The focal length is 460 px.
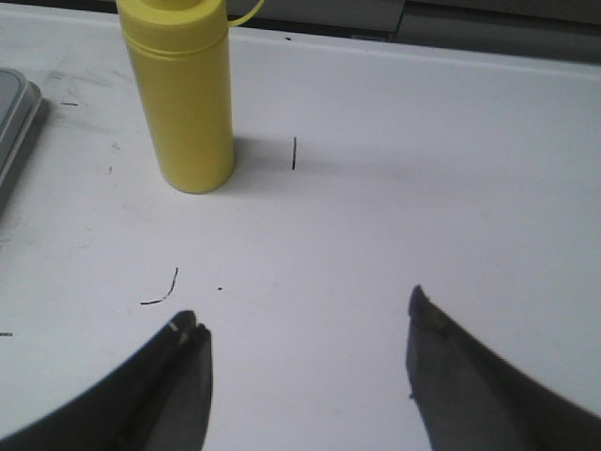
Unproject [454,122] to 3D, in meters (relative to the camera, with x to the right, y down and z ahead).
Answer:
(0.155, -0.091, 0.459)

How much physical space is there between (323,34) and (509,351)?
0.370 metres

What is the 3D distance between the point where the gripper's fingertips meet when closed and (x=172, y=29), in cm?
20.7

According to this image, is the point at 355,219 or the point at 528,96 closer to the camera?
the point at 355,219

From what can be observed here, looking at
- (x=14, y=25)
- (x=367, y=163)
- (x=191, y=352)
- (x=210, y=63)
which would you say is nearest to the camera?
(x=191, y=352)

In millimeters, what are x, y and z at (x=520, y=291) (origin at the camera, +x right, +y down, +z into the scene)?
(175, 61, 366)

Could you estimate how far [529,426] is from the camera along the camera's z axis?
0.210ft

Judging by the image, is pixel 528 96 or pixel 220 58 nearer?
pixel 220 58

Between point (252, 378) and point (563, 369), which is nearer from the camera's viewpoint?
point (252, 378)

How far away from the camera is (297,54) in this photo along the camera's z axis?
49.1 cm

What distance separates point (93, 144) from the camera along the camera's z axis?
1.325 feet

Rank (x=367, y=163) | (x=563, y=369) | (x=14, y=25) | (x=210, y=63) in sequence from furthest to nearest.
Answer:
(x=14, y=25) → (x=367, y=163) → (x=563, y=369) → (x=210, y=63)

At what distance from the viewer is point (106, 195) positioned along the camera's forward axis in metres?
0.378

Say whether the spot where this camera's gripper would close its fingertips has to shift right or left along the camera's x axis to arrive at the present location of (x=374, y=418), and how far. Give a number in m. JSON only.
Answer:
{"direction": "right", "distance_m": 0.047}

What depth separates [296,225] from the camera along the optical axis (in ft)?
1.248

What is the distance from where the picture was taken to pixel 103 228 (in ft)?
1.188

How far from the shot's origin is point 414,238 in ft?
1.261

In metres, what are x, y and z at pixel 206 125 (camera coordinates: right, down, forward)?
(-0.064, -0.063, 0.326)

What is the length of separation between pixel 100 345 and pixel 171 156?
0.465ft

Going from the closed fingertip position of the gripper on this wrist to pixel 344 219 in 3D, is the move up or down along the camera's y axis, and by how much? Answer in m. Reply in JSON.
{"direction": "up", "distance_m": 0.028}

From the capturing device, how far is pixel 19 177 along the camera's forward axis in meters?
0.379

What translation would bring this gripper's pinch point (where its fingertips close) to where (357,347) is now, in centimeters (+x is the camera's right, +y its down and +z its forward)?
(4.0, 6.3, 21.5)

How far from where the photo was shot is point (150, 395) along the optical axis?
0.077 metres

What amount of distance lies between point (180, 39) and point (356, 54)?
27.8 cm

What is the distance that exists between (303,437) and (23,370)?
0.187 meters

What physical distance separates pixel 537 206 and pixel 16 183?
44.1cm

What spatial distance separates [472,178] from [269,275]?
20.9 centimetres
